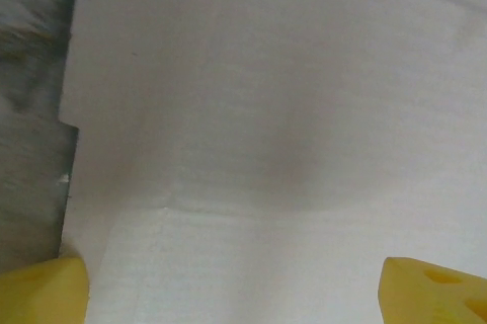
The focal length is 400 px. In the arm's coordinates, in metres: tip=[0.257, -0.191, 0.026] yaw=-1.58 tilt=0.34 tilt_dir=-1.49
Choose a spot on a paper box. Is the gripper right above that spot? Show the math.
Paper box: at (306, 89)
Going straight down, the gripper lands at: (213, 240)
Offset right in the picture ≈ 0.024 m
Offset up in the picture ≈ 0.040 m
Picture right, in the arm's axes = (cos(yaw), sin(yaw)) = (cos(-1.58), sin(-1.58)) = (-0.009, -1.000)
Picture up, in the arm's axes = (-sin(yaw), cos(yaw)) = (1.000, -0.009)
Move = offset right * picture right + offset up * picture up = 0.024 * (-0.009, -1.000) + 0.040 * (1.000, -0.009) = (0.040, -0.024) m
Target = tip + move = (0.257, -0.191) + (0.040, -0.024) = (0.297, -0.215) m
Length of the move = sqrt(0.040^2 + (-0.024)^2) = 0.047 m
Lined up (within 0.02 m)? 0.047 >= 0.02, so no
